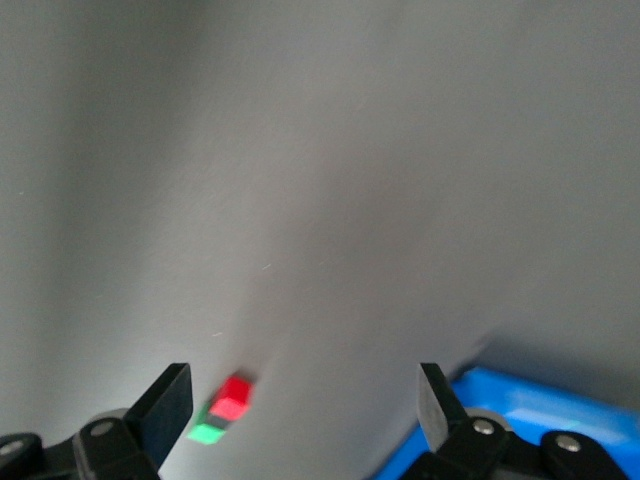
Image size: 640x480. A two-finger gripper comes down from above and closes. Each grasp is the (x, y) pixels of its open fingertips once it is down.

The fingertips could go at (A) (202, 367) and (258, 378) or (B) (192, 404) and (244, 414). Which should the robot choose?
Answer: B

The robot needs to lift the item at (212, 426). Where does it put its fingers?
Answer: [[192, 400], [243, 418]]

